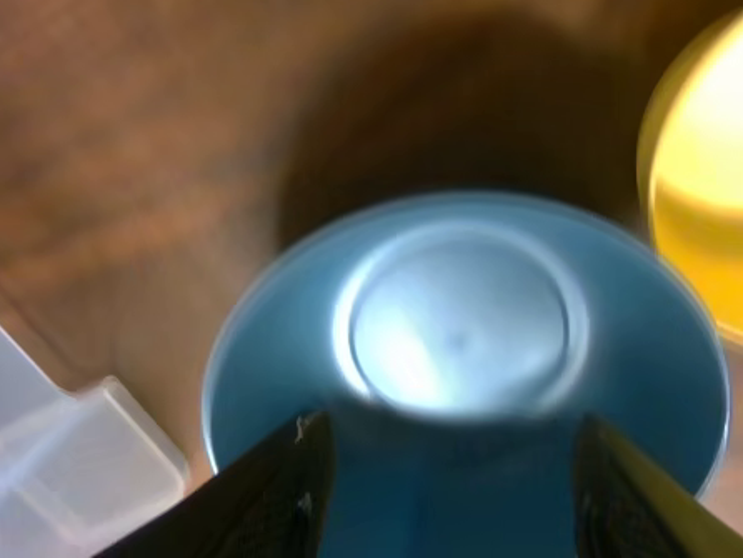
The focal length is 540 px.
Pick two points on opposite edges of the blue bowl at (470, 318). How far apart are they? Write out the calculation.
Real span ≈ 15.8 cm
Edges: (207, 374), (727, 374)
Span in the image = 727 - 207 = 520 px
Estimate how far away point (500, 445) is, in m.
0.237
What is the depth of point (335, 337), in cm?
22.3
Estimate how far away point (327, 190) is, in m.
0.206
